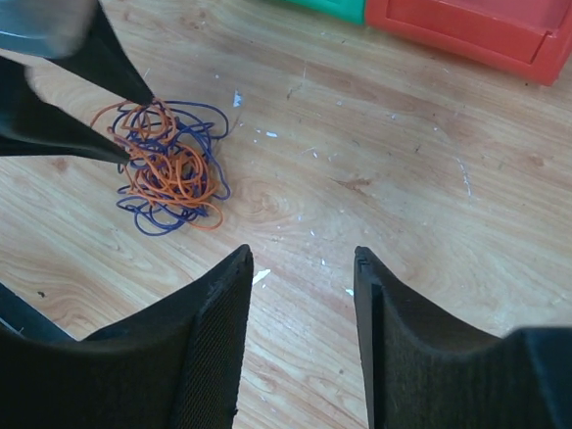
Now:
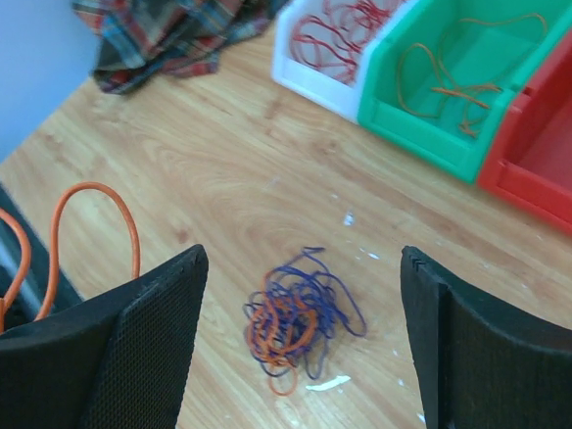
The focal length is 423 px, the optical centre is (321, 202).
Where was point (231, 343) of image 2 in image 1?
[143, 266]
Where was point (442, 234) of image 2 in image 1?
[341, 92]
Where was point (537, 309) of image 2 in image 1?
[452, 151]
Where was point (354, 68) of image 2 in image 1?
out of view
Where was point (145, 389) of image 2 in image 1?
on the gripper
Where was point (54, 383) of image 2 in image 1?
on the gripper
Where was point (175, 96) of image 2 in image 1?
out of view
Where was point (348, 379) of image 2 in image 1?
[268, 272]
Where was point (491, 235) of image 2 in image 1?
[394, 80]
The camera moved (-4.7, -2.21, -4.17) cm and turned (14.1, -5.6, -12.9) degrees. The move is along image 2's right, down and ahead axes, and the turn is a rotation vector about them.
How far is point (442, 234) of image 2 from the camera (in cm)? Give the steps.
In image 1: (341, 92)
Lens distortion: small
Without the rotation = (341, 92) rotated by (-14.1, 5.6, 12.9) degrees = (393, 209)
Disparity in x = 393 − 442 = -49 px
Pixels from centre = 393 − 321 = 72 px
Depth = (focal length × move right − pixels from centre × move ahead) / disparity = (423 × (-4.7) − 72 × (-4.17)) / (-49) = (-1988.1 − (-300.24)) / (-49) = -1687.86 / (-49) = 34.4 cm
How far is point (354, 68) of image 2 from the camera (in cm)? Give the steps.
In image 1: out of view, so can't triangulate
Depth ≈ 44.6 cm
